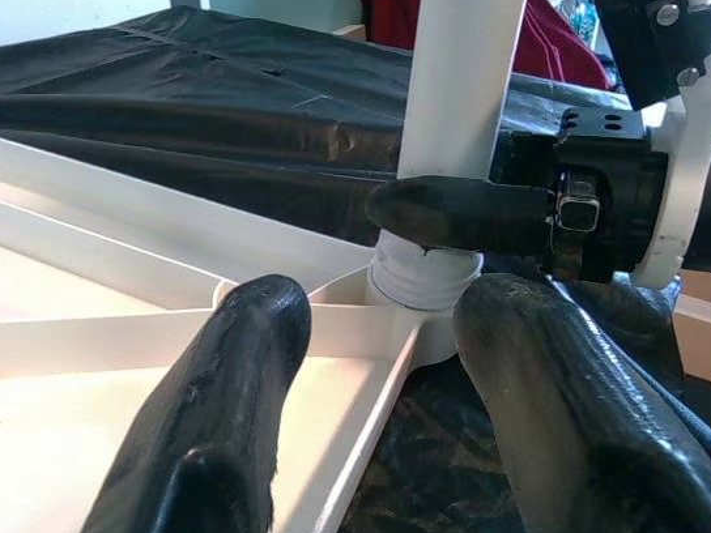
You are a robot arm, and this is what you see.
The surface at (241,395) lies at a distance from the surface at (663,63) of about 0.16 m.
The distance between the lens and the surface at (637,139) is 0.18 m.
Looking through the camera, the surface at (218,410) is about 0.06 m away.
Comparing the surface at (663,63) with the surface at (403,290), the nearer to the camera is the surface at (663,63).
